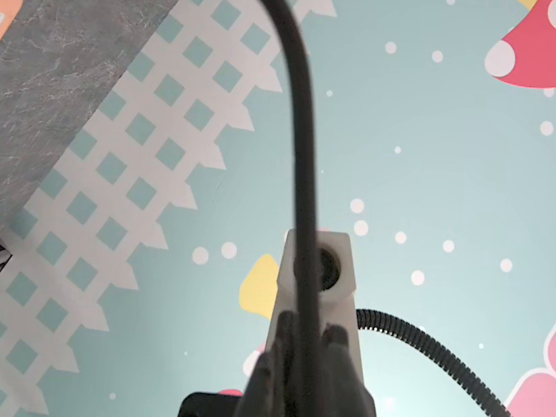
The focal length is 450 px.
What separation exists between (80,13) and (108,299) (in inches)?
14.34

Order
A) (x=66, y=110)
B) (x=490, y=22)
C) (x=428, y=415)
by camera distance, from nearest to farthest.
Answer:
1. (x=66, y=110)
2. (x=490, y=22)
3. (x=428, y=415)

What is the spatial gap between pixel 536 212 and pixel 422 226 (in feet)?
0.51

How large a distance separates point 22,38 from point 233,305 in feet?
1.29

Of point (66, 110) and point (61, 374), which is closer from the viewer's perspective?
point (66, 110)

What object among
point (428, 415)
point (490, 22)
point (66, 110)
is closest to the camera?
point (66, 110)

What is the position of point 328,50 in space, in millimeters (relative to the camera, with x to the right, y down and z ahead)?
(70, -199, 581)

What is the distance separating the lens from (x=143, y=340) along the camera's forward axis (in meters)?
0.62

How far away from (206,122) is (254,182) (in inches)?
3.87

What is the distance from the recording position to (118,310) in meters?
0.62

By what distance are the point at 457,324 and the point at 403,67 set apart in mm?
323

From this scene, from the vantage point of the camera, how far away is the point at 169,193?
1.978 ft

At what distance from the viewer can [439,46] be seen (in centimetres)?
58.0

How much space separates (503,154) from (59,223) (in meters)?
0.59

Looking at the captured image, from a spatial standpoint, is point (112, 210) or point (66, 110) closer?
point (66, 110)

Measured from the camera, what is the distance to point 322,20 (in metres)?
0.58

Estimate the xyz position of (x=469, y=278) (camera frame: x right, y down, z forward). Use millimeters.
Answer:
(253, 82, 609)

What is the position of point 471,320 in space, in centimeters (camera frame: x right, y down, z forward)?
(25.3, 13.2, 61.3)

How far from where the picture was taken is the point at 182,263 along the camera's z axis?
61.2cm

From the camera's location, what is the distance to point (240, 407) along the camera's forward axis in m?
0.08

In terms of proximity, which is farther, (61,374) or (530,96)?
(61,374)

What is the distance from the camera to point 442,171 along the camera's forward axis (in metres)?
0.60

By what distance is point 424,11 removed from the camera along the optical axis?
576 millimetres
